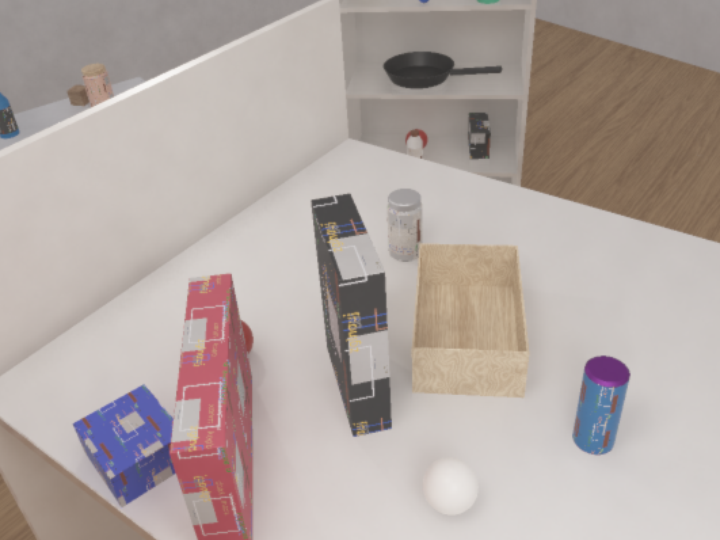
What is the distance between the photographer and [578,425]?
3.113 ft

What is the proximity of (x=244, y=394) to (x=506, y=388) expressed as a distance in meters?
0.366

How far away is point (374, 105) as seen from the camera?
270.8 cm

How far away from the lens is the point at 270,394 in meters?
1.074

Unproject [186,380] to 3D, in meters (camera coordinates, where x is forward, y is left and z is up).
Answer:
(0.821, 0.197, -0.125)

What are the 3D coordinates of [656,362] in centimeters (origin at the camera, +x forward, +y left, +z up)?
(108.4, -43.6, -13.6)

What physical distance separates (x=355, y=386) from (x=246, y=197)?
66.5 centimetres

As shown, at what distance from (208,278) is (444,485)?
401 millimetres

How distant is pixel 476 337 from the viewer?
114.4 cm

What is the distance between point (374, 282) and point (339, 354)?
0.167 metres

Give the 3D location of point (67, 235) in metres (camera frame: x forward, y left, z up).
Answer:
(1.161, 0.473, 0.056)

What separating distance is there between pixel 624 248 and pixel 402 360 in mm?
483

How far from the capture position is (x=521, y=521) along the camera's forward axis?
888 mm

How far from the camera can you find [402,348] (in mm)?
1137

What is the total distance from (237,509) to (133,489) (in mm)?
195

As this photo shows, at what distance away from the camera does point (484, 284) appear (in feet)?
4.065

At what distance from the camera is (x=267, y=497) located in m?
0.932

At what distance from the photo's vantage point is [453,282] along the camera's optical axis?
1.245 meters
